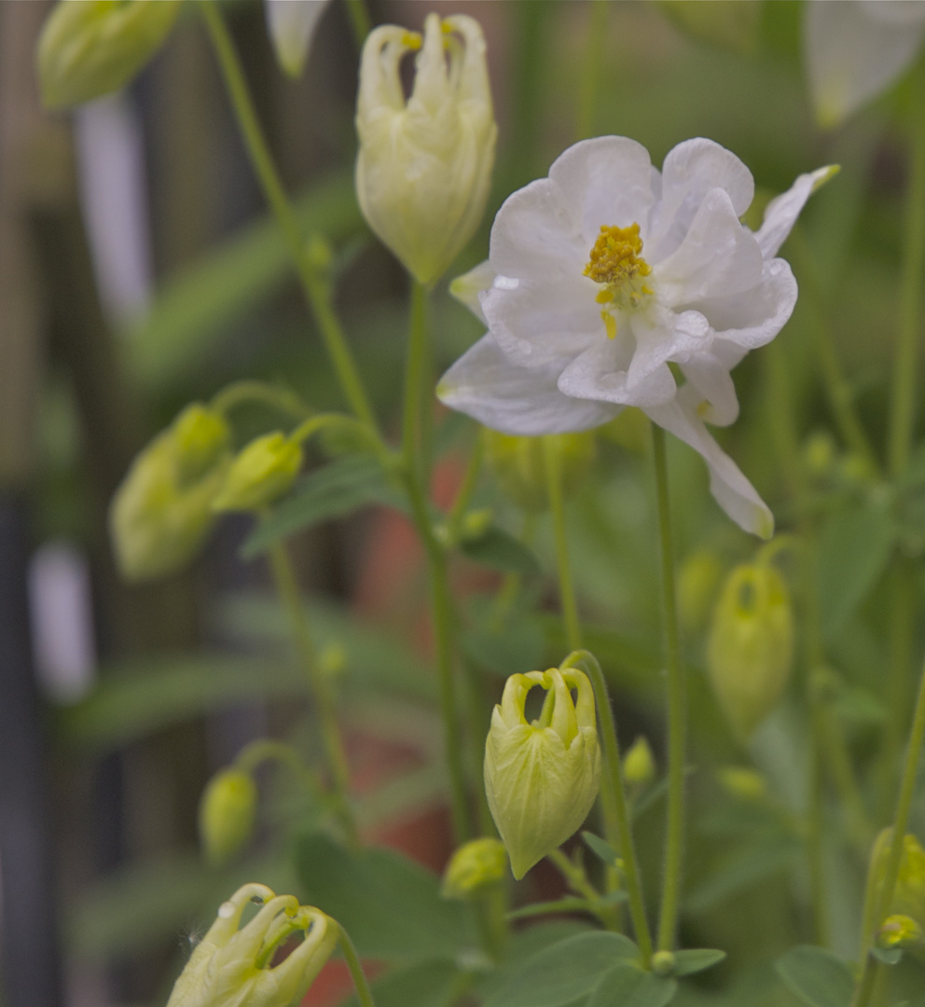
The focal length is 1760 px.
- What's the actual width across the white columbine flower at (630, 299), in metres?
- 0.050 m
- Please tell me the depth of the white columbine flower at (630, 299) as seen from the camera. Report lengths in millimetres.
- 214 mm
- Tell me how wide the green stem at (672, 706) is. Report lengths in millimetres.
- 2 mm
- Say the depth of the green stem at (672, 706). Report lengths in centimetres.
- 20.6 cm
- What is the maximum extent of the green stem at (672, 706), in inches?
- 2.4 in
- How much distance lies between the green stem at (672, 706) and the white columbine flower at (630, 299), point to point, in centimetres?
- 4.9 cm
